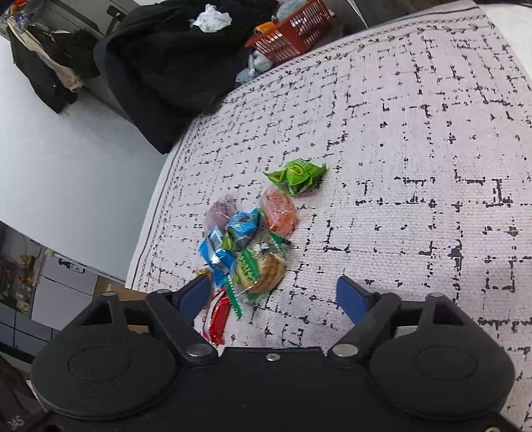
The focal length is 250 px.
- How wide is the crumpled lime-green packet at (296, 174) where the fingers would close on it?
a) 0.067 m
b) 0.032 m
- b)
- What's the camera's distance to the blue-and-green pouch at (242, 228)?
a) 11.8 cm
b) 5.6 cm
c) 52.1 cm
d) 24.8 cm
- d)
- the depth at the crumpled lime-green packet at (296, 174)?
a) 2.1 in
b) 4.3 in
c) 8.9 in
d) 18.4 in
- c)
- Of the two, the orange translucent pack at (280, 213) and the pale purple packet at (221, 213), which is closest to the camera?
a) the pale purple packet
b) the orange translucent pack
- b)
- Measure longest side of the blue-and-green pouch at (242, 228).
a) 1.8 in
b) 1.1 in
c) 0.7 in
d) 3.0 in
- a)
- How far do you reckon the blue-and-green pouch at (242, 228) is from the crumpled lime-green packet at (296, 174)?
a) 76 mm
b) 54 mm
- a)
